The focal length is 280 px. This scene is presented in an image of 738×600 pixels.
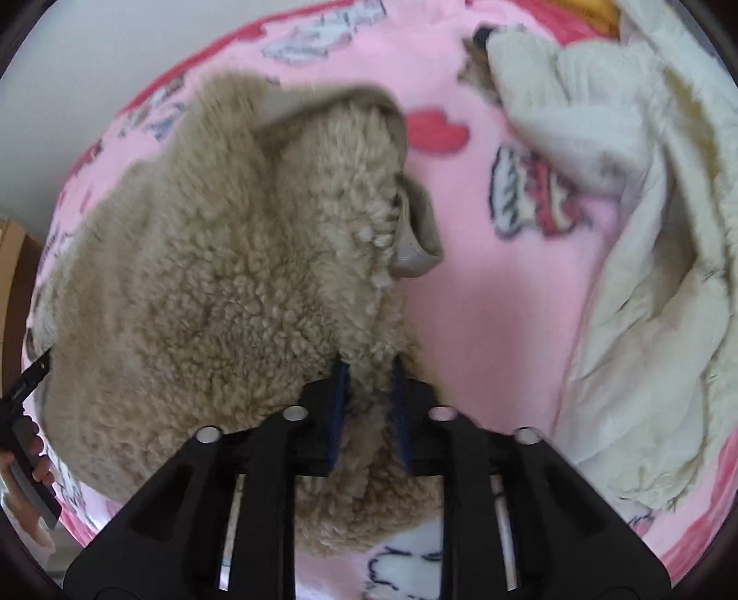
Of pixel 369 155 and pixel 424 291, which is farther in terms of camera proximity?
pixel 424 291

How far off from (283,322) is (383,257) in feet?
0.165

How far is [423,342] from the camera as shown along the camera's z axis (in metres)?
0.176

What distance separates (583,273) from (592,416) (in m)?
0.111

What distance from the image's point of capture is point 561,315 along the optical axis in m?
0.160

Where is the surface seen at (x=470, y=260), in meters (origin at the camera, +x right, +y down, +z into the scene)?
(0.071, -0.023, 0.186)

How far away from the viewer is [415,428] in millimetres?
76

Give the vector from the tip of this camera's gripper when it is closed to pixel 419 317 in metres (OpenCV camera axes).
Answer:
(0.032, -0.021, 0.052)

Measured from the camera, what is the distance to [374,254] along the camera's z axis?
0.117 m

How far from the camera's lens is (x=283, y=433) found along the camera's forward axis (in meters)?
0.070

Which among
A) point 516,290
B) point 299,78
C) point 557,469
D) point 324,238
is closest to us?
point 557,469

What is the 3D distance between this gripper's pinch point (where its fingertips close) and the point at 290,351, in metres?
0.038

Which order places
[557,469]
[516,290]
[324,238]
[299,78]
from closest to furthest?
[557,469] < [324,238] < [516,290] < [299,78]

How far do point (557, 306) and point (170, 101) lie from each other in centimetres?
77.8

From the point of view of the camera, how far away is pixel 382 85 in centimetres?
27.4

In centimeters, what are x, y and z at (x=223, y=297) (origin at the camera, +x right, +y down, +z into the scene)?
(-6.4, 0.2, 11.7)

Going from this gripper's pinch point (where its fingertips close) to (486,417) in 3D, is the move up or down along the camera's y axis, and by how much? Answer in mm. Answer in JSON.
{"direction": "down", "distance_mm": 40}

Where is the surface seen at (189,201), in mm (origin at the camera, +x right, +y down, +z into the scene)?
(-89, -46, 118)

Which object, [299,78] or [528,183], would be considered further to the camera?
[299,78]

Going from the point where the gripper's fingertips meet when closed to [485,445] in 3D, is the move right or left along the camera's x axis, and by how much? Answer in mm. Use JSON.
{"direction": "right", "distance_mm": 31}

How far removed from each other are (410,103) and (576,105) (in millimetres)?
174

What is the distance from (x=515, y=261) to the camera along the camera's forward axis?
6.96 inches

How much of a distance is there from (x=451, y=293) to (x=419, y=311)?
0.082 ft

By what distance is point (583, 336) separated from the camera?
14.5 cm

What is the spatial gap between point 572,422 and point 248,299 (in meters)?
0.183

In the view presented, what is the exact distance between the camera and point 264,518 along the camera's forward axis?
0.043m

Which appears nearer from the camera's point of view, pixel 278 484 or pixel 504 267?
pixel 278 484
